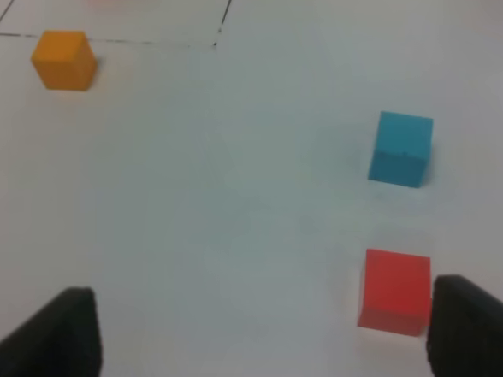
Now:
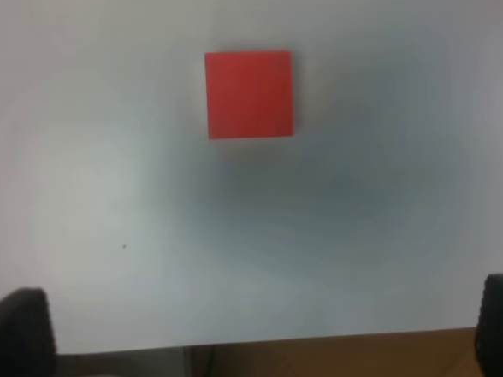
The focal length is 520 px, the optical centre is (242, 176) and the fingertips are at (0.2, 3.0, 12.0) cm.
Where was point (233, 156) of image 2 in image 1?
[373, 348]
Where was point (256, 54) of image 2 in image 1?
[404, 255]
